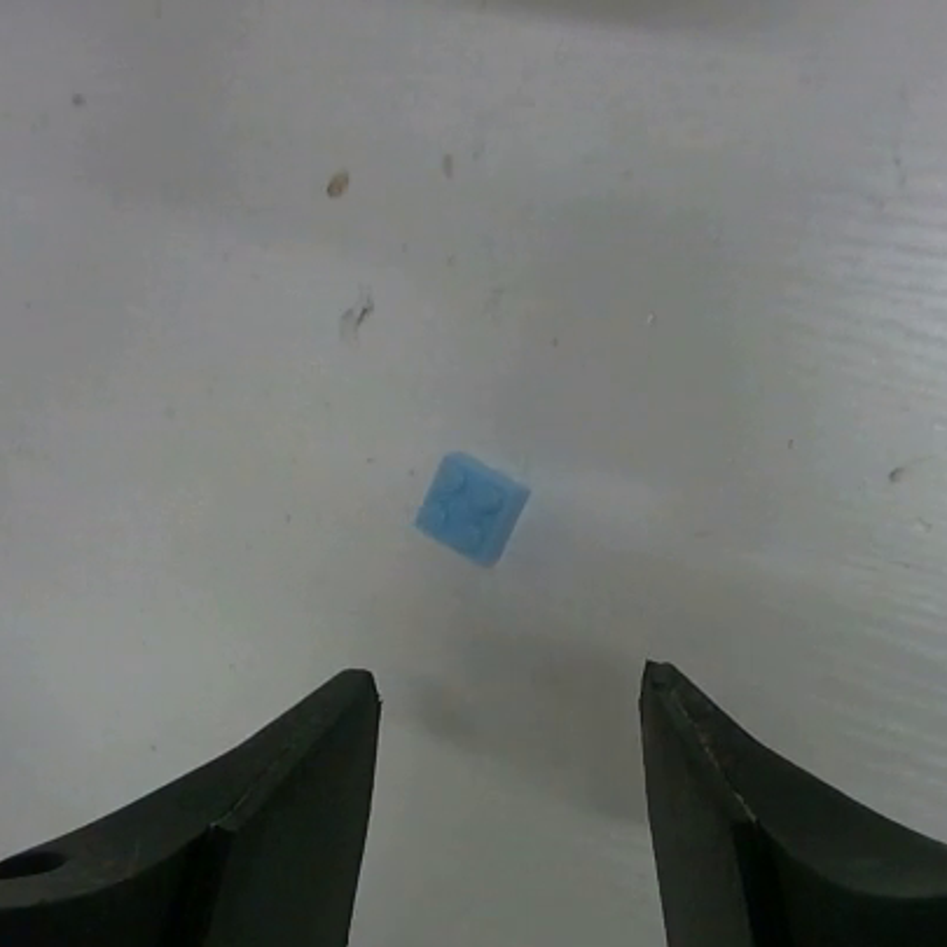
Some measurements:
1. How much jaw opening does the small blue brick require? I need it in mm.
18
